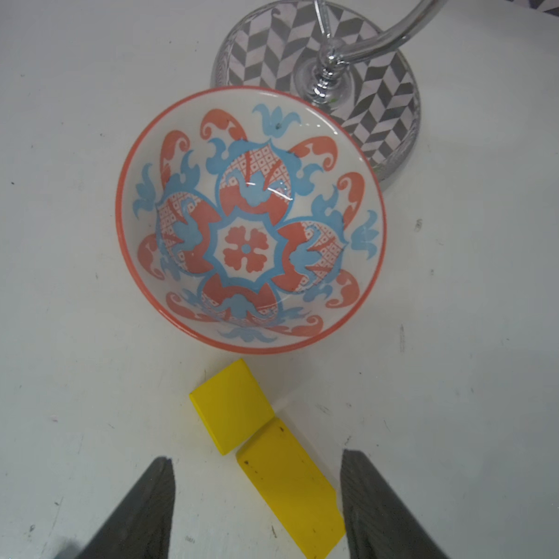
I need to know whether the patterned bowl at (251, 217) is less than 5.4 centimetres from the hand's fingertips. Reply YES or NO. -> NO
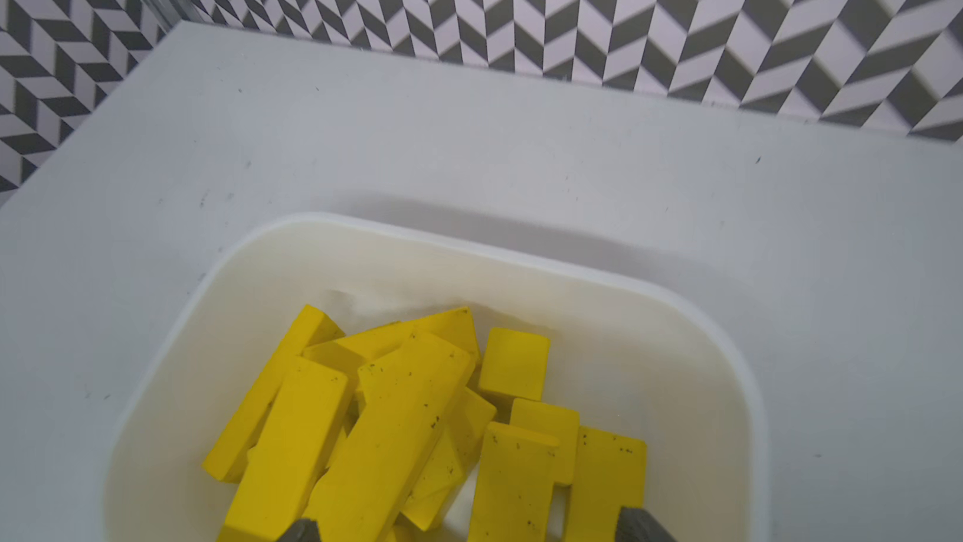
I need to know whether the yellow building blocks at (400, 428) is less than 4.5 centimetres from the hand's fingertips. Reply YES or NO. -> NO
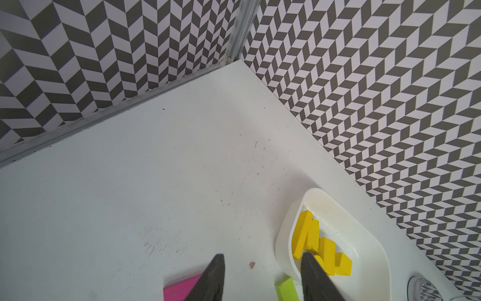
I need to know whether the pink block at (182, 288) is less than 10 centimetres from the hand's fingertips. Reply YES or NO. -> NO
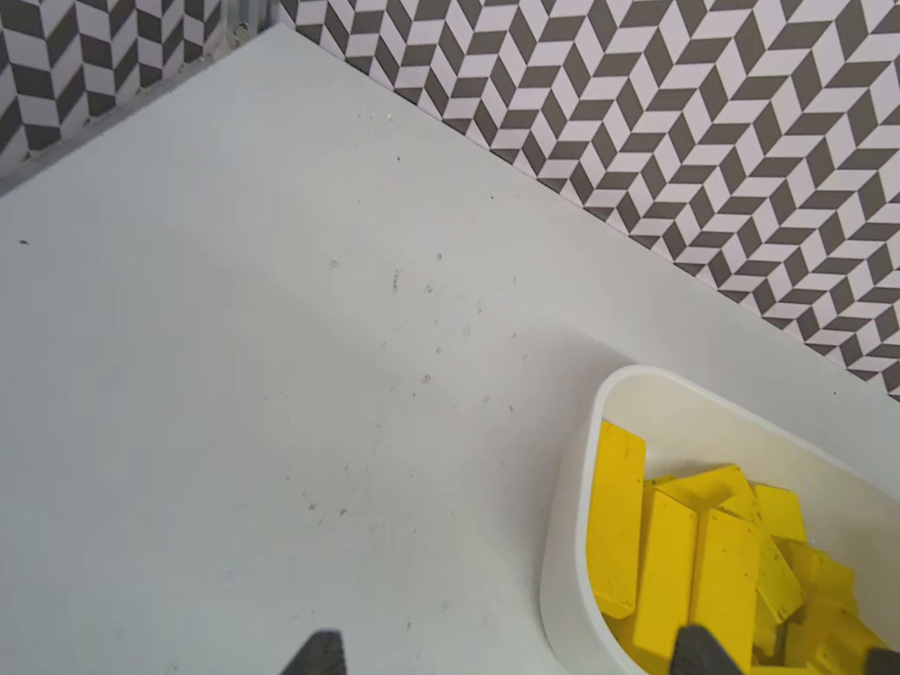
I need to know whether the tub at (566, 546) is less than 41 centimetres from the hand's fingertips. Reply YES or NO. -> YES
